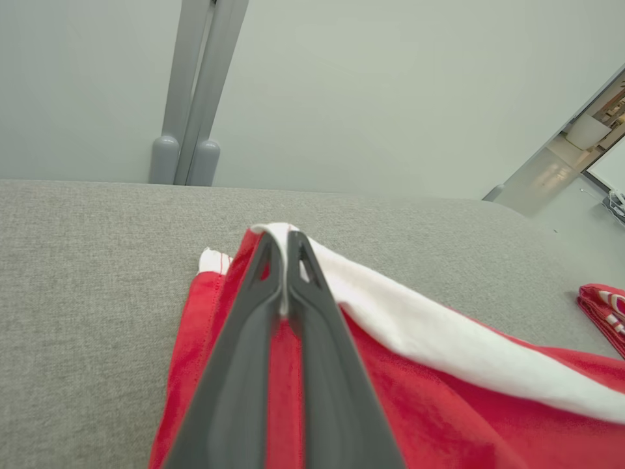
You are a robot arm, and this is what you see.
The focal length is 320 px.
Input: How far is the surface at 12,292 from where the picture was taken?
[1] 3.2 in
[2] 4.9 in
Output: [2] 4.9 in
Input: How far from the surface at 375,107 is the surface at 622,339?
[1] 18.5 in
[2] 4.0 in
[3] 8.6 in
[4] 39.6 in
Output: [1] 18.5 in
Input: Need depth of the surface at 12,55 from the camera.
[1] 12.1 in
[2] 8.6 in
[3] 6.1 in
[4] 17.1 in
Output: [1] 12.1 in
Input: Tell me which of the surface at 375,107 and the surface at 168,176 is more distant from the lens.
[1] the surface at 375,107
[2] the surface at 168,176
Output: [1] the surface at 375,107
